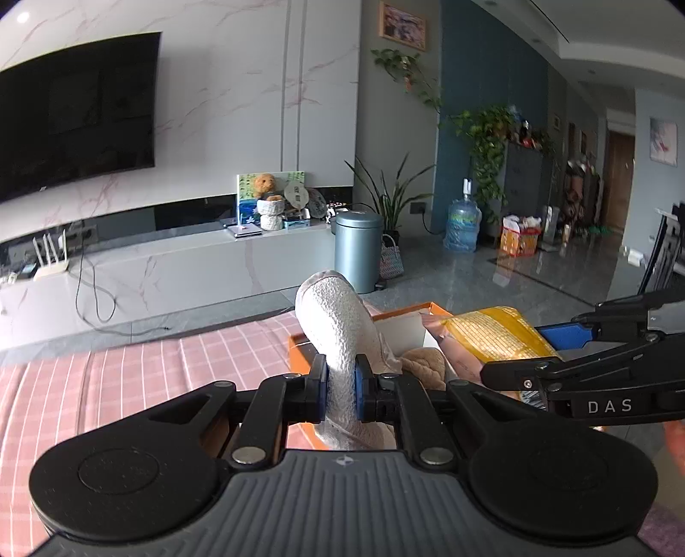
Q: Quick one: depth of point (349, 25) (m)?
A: 1.424 metres or so.
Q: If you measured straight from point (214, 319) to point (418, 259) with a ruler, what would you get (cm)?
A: About 137.9 centimetres apart.
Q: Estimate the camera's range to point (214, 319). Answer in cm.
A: Somewhere near 131.4 centimetres.
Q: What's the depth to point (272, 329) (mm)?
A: Roughly 524 millimetres from the viewpoint.
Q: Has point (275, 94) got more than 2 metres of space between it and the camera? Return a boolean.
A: false
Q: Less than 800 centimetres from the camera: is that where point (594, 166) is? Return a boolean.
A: true
